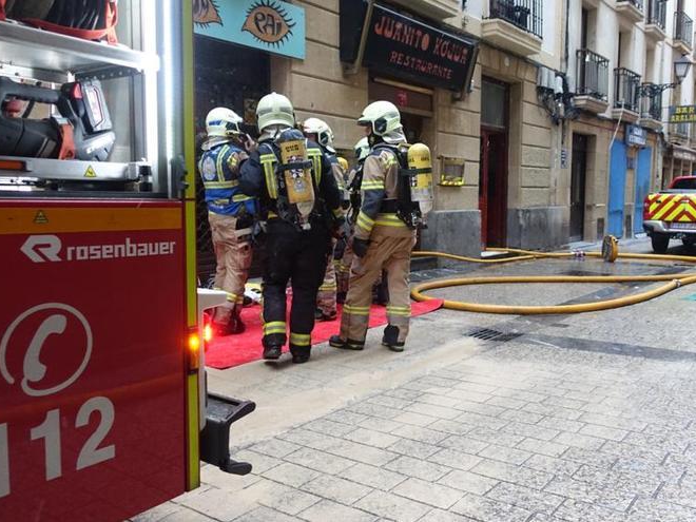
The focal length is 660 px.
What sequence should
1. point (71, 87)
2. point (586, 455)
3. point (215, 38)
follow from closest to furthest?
point (71, 87) → point (586, 455) → point (215, 38)

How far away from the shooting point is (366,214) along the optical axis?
5106mm

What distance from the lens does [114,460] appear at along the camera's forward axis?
2050 mm

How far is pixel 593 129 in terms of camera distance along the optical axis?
16.8m

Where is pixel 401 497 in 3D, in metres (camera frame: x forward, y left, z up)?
(2.84, -0.23, -1.02)

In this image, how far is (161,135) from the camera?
7.21ft

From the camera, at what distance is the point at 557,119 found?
578 inches

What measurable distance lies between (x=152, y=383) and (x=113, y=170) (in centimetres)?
71

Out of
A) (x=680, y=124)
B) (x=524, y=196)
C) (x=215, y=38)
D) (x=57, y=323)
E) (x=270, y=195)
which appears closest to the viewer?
(x=57, y=323)

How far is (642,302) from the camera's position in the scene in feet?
24.6

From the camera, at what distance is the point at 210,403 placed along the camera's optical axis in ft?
8.72

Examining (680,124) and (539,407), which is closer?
(539,407)

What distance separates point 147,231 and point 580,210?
16.9 metres

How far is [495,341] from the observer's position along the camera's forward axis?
18.9 feet

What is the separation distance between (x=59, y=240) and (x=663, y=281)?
9.05 metres

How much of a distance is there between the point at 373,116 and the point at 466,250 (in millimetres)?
6772

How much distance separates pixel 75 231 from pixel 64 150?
1.48 feet

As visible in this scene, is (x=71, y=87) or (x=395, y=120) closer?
(x=71, y=87)

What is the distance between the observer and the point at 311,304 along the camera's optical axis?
4.94 meters

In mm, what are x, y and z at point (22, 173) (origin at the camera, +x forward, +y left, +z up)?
(2040, 973, 263)

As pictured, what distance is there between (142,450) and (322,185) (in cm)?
315

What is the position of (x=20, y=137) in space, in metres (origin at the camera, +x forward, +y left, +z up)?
(2.09, 1.01, 0.38)

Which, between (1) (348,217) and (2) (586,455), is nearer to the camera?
(2) (586,455)
